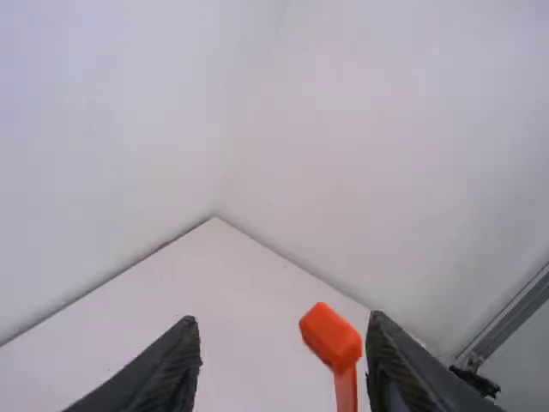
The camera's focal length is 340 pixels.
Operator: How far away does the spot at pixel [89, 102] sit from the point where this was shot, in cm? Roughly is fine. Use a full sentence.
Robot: From the lens, the spot at pixel [89, 102] is about 44 cm away.
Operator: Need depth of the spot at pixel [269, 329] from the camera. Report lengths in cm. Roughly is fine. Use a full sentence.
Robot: The spot at pixel [269, 329] sits 72 cm from the camera.
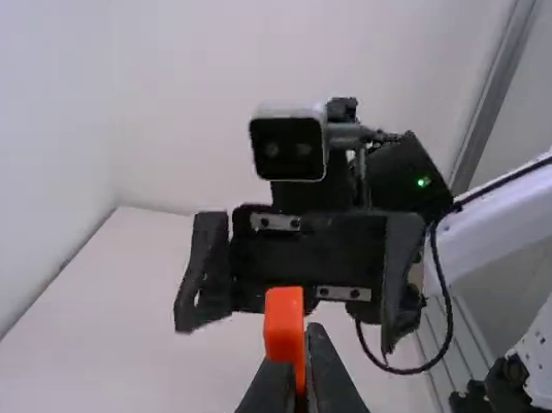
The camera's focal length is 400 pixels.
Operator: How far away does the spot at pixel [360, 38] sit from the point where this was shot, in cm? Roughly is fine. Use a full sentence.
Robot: From the lens, the spot at pixel [360, 38] is about 79 cm away.
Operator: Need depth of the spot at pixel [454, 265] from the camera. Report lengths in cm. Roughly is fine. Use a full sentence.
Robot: The spot at pixel [454, 265] sits 34 cm from the camera.
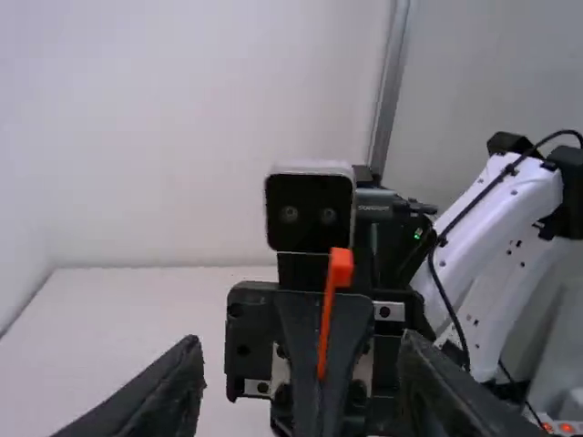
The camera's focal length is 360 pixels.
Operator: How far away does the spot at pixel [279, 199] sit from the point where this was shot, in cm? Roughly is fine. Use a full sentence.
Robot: From the lens, the spot at pixel [279, 199] is about 17 cm away.
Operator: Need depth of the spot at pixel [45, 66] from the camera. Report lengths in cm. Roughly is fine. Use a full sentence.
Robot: The spot at pixel [45, 66] sits 69 cm from the camera.
